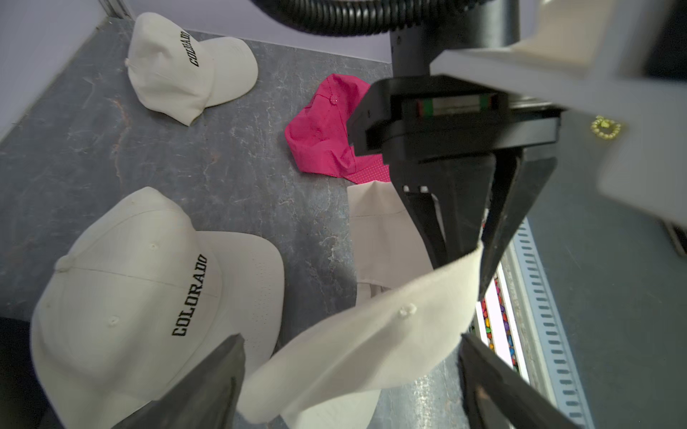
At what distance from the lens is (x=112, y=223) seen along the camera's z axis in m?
0.23

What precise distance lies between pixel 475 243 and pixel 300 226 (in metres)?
0.29

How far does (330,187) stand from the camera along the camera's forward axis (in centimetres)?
39.9

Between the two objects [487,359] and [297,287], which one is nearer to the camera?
[487,359]

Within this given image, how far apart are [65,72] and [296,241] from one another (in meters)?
0.51

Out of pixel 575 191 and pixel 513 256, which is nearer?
pixel 513 256

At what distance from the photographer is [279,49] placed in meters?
0.54

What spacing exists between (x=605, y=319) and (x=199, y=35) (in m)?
0.89

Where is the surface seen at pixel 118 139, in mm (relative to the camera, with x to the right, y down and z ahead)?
(-365, -108, 386)

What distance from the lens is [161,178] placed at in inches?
14.44

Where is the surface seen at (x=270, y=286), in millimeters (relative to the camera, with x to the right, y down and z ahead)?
(-97, 90, 309)

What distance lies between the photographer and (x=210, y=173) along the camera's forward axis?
0.38 m

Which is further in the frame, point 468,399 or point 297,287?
point 297,287

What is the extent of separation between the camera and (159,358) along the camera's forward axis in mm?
233

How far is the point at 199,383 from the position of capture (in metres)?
0.07

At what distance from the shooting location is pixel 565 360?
0.33 metres

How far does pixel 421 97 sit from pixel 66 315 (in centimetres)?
29.1

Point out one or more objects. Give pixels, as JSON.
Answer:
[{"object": "held cream cap", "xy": [371, 349]}]
